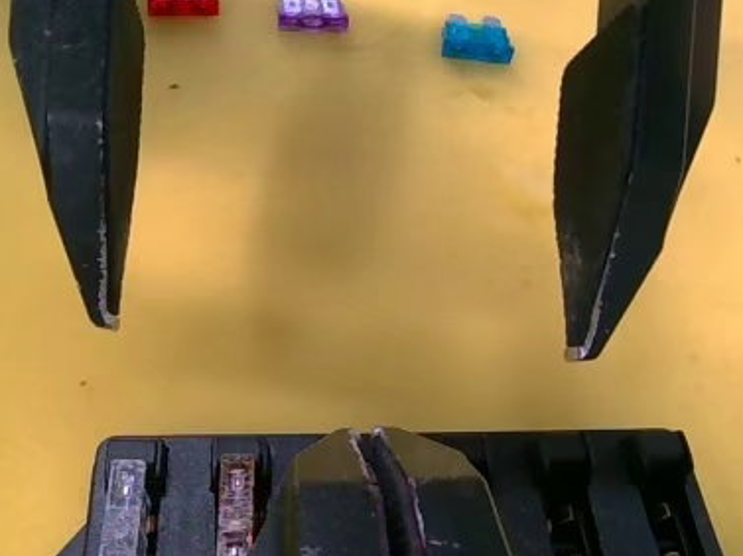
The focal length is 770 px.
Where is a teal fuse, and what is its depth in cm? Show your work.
Location: (468, 40)
Endpoints: (442, 34), (510, 42)
Apparent size = sqrt((510 - 442)**2 + (42 - 34)**2) = 68 px
True size ~ 1.8 cm
Distance from the camera = focal length * true size / apparent size = 770 * 1.8 / 68 = 20.4 cm
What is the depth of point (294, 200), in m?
0.172
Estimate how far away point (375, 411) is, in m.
0.147
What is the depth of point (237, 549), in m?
0.105
